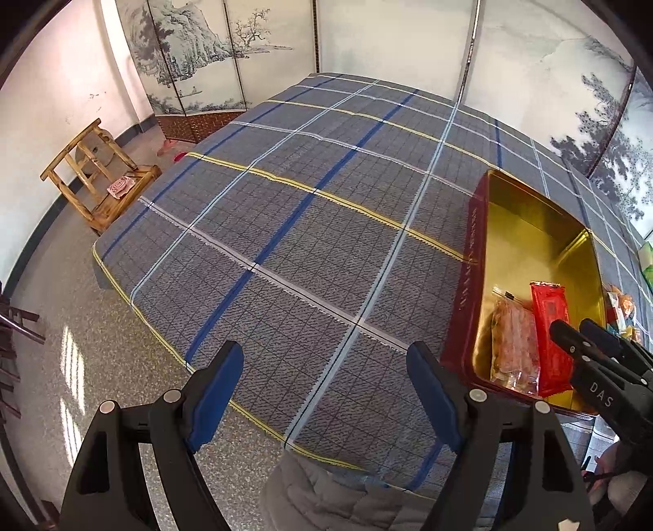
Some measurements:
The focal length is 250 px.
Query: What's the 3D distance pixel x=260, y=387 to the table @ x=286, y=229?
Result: The distance is about 14.6 centimetres.
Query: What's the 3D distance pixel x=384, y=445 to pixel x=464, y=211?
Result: The distance is about 25.0 centimetres.
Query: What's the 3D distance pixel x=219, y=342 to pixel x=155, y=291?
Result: The distance is about 9.4 centimetres.
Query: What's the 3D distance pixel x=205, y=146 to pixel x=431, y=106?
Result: The distance is about 45.0 centimetres.
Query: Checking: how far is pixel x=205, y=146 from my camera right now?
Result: 33.6 centimetres.
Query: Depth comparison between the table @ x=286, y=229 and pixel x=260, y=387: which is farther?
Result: That's the table @ x=286, y=229.
